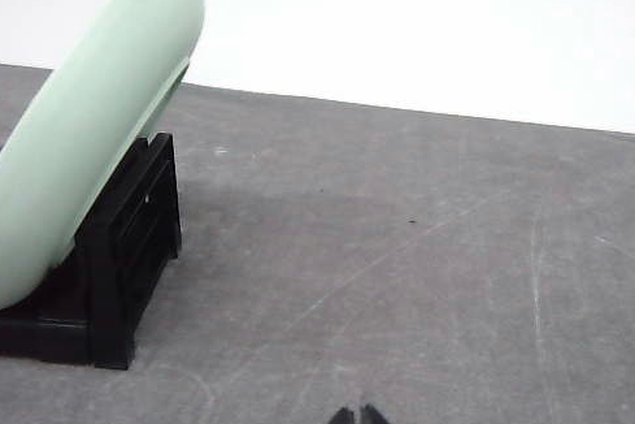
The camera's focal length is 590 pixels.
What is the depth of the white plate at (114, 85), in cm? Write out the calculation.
Real size ≈ 3.9 cm
Opposite edges: (26, 113), (112, 170)
Size in pixels = sqrt((112 - 26)^2 + (170 - 113)^2) = 103 px
Distance = focal length * real size / size in pixels = 590 * 3.9 / 103 = 22.3 cm
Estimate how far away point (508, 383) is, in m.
0.31
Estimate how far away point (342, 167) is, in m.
0.53
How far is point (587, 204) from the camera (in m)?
0.51
